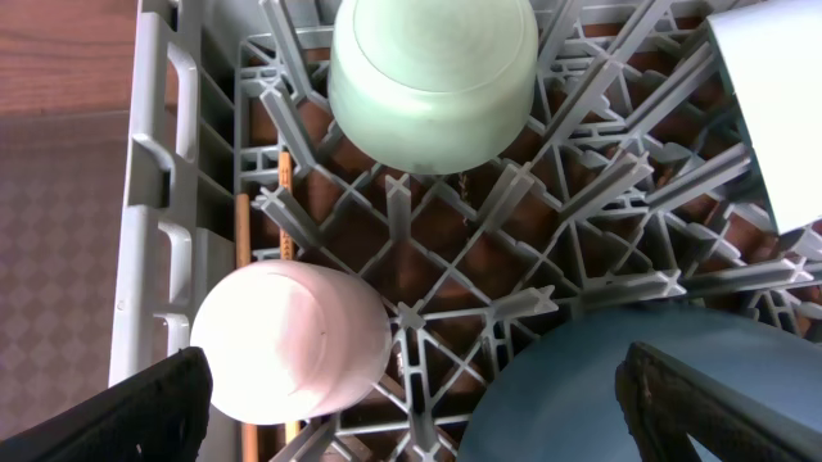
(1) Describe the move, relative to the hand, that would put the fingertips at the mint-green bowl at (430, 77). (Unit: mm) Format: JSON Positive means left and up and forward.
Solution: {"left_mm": -10, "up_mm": 55, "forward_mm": 128}
